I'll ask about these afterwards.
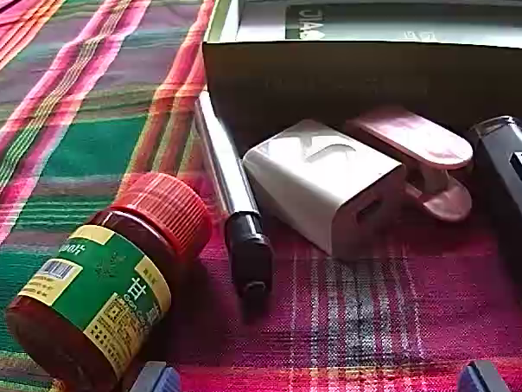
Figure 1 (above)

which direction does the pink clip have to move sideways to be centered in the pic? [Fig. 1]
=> left
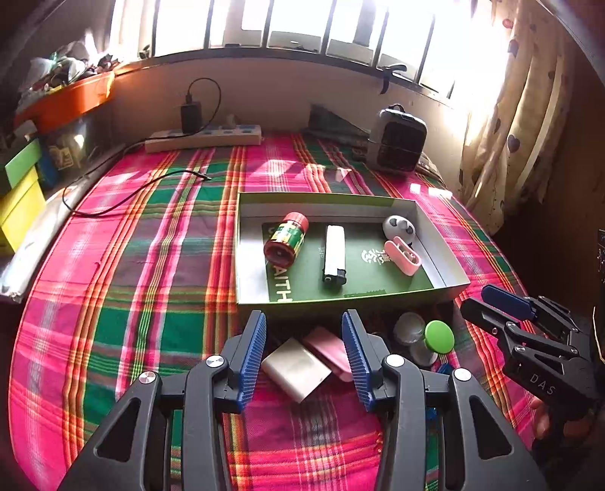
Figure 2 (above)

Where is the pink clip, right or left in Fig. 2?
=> right
